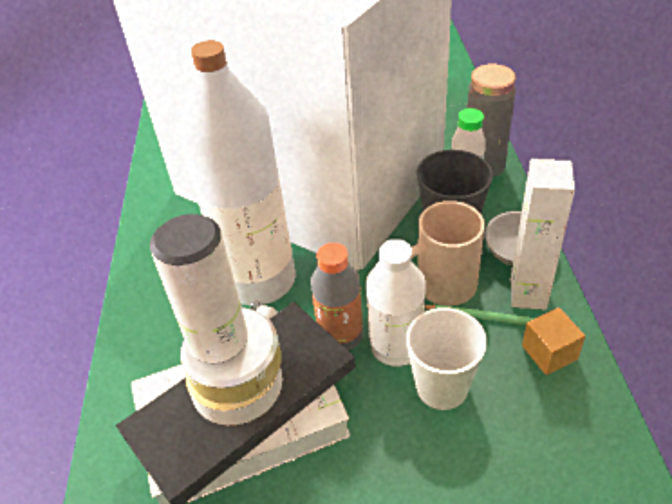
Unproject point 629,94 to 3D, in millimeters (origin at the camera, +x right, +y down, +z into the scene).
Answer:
(948, -506, 2053)

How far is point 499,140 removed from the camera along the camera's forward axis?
0.860 m

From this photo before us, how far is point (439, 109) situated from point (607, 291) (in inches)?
34.77

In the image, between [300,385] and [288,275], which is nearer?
[300,385]

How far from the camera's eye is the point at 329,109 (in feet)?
2.151

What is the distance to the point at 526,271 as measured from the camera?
0.710 metres

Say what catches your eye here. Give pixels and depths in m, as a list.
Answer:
- cup [445, 351]: 0.692 m
- bottle [338, 295]: 0.666 m
- box [541, 232]: 0.664 m

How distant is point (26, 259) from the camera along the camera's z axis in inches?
68.24

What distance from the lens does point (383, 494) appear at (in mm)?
622

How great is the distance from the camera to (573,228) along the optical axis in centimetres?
166.5

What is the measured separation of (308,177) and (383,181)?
0.091 metres

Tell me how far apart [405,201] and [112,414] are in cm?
42.3

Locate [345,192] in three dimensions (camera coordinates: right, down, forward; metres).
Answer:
(0.012, -0.066, 0.728)

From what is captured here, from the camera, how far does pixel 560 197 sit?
24.67 inches

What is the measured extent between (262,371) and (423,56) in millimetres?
399

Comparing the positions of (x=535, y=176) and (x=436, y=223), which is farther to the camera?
(x=436, y=223)

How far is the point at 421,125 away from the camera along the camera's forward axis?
0.813 m

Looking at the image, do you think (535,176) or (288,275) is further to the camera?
(288,275)
